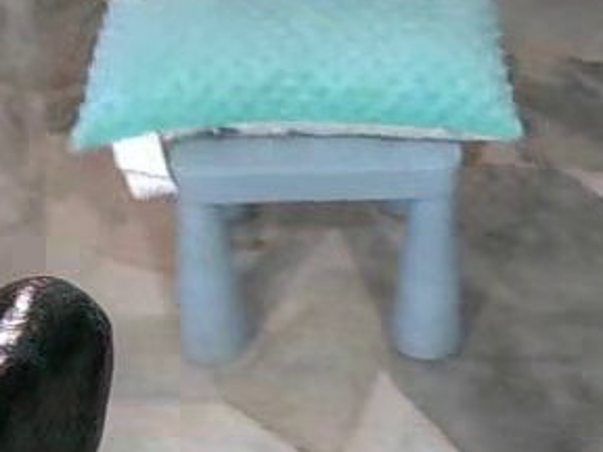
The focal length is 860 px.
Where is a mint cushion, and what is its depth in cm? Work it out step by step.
Pixel: (390, 55)
Opposite edges: (93, 62), (501, 53)
Span in pixels = √((501 − 93)² + (62 − 53)²) = 408 px
Physical span ≈ 38.6 cm
Distance from the camera = focal length × physical span ÷ span in pixels = 860 × 38.6 ÷ 408 = 81.4 cm
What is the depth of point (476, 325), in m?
1.010
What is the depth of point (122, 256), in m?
1.089
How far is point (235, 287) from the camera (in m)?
0.927
